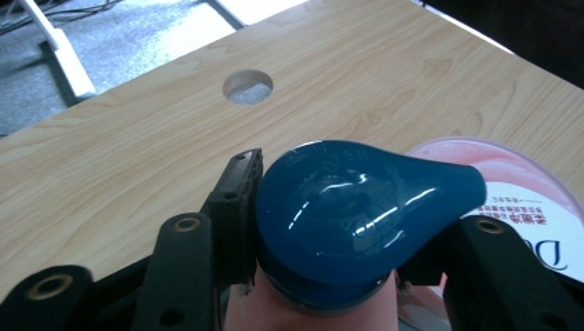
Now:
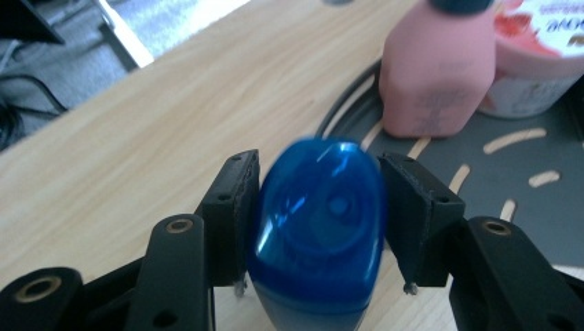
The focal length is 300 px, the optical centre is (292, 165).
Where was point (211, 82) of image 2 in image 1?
[33, 206]
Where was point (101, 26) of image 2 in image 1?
[42, 44]
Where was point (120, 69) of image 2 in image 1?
[54, 95]
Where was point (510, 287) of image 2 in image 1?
on the gripper
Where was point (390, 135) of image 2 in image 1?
out of view
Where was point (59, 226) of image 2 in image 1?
out of view
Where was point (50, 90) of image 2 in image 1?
out of view
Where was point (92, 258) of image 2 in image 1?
out of view
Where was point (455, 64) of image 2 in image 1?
out of view
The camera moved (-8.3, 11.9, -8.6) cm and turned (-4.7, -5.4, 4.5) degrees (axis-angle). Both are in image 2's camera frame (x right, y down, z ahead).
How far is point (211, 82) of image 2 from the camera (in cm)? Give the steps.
In image 1: (33, 206)
Lens distortion: small
Without the rotation = (33, 206) rotated by (4.7, 5.4, -4.5) degrees = (84, 197)
Parallax in x = 84 - 211 = -127 px
Pixels from centre = 84 - 292 = -208 px
Depth = (focal length × move right - pixels from centre × move ahead) / parallax = (300 × (-8.3) - (-208) × (-8.6)) / (-127) = (-2490 - 1788.8) / (-127) = -4278.8 / (-127) = 33.7 cm
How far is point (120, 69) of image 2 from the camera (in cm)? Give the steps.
In image 1: (54, 95)
Lens distortion: small
Without the rotation = (54, 95) rotated by (4.7, 5.4, -4.5) degrees = (88, 91)
Parallax in x = 88 - 120 = -32 px
Pixels from centre = 88 - 292 = -204 px
Depth = (focal length × move right - pixels from centre × move ahead) / parallax = (300 × (-8.3) - (-204) × (-8.6)) / (-32) = (-2490 - 1754.4) / (-32) = -4244.4 / (-32) = 132.6 cm
